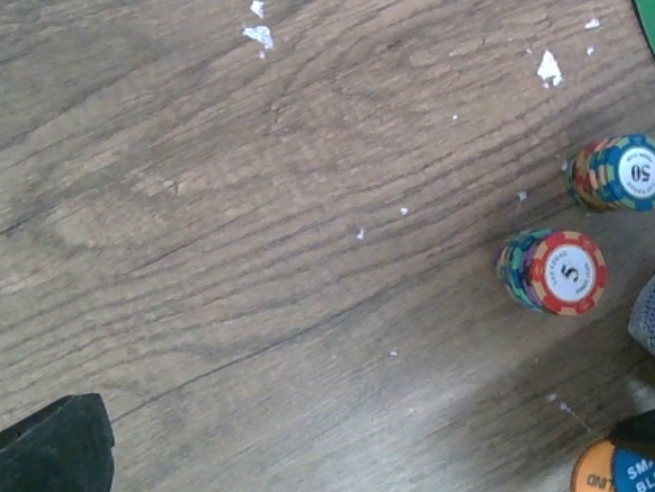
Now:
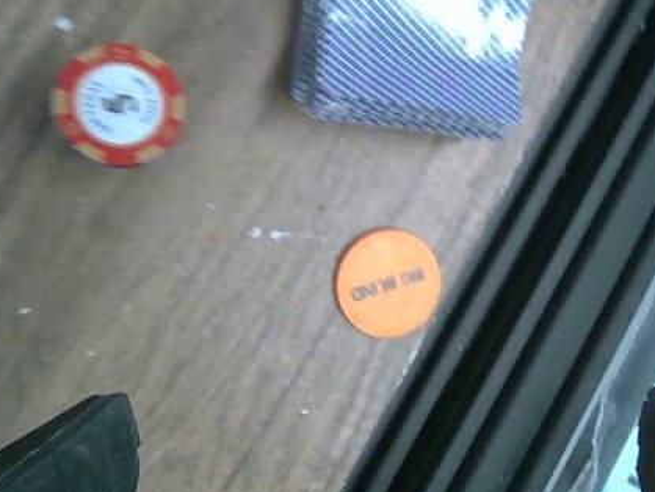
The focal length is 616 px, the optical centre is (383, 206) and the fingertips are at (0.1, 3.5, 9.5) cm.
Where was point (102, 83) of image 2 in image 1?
[568, 255]
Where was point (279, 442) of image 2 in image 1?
out of view
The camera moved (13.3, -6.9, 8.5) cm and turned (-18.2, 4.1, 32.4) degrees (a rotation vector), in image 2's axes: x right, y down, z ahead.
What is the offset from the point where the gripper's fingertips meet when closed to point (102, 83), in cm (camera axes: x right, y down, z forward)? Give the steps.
Same point in image 1: (568, 255)
Lens distortion: small
Corrected for the turn = (568, 255) rotated by (18.2, -4.1, -32.4) degrees = (473, -32)
Shift in x = 473 - 102 = 371 px
Pixels from centre = 473 - 383 = 90 px
Depth = (focal length * move right - pixels from centre * move ahead) / shift = (616 * 13.3 - 90 * 8.5) / 371 = (8192.8 - 765) / 371 = 7427.8 / 371 = 20.0 cm
Right of the camera = (x - centre x) * depth / focal length = (102 - 383) * 20.0 / 616 = -9.1 cm
Down from the camera = (y - centre y) * depth / focal length = (83 - 206) * 20.0 / 616 = -4.0 cm
From the fingertips = (right, down, depth) - fingertips = (-9.1, -4.0, 20.0) - (0.1, 3.5, 9.5) = (-9.2, -7.5, 10.5) cm
Between the fingers? no
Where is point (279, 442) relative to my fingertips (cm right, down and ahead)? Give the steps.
Same point in image 1: out of view, so can't triangulate
Estimated depth: about 26.5 cm
Right of the camera = (x - centre x) * depth / focal length = (279 - 383) * 26.5 / 616 = -4.5 cm
Down from the camera = (y - centre y) * depth / focal length = (442 - 206) * 26.5 / 616 = 10.2 cm
From the fingertips = (right, down, depth) - fingertips = (-4.5, 10.2, 26.5) - (0.1, 3.5, 9.5) = (-4.6, 6.7, 17.0) cm
Between the fingers? no
